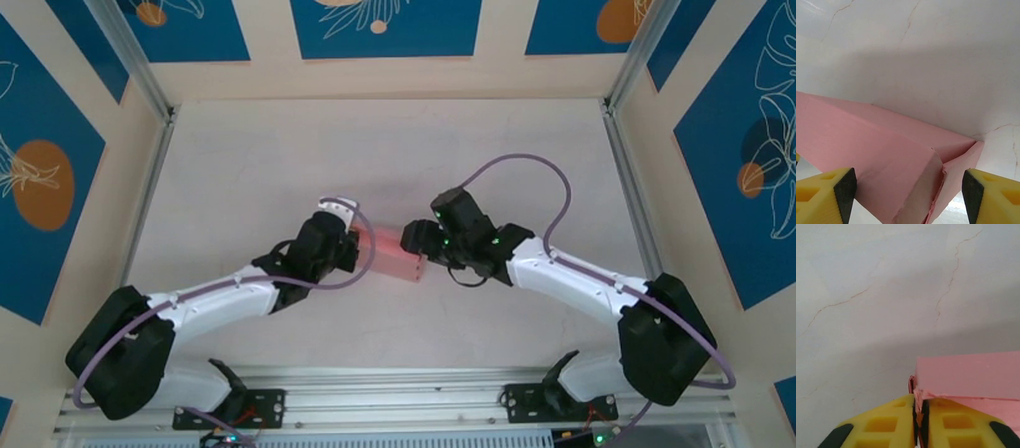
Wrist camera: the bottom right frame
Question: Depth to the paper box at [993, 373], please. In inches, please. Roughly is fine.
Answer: 3 in

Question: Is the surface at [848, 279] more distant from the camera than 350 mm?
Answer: No

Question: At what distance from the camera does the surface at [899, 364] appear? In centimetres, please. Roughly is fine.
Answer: 21 cm

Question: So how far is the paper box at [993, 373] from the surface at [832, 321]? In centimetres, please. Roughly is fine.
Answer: 21 cm

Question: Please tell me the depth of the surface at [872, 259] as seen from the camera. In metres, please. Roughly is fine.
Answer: 0.29 m

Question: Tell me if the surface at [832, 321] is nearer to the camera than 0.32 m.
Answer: Yes

